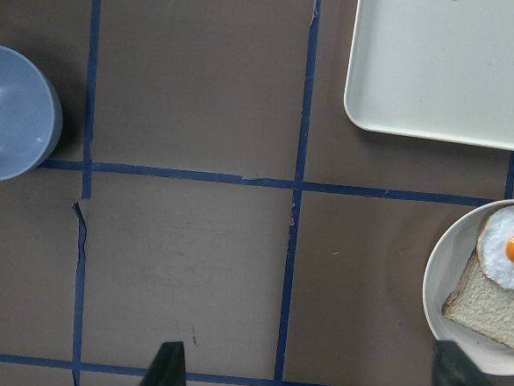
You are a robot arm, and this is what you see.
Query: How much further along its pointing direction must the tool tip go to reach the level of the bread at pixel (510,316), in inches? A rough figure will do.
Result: About 11 inches
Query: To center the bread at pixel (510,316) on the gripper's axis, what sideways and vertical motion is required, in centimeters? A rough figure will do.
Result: 25 centimeters to the right, 10 centimeters down
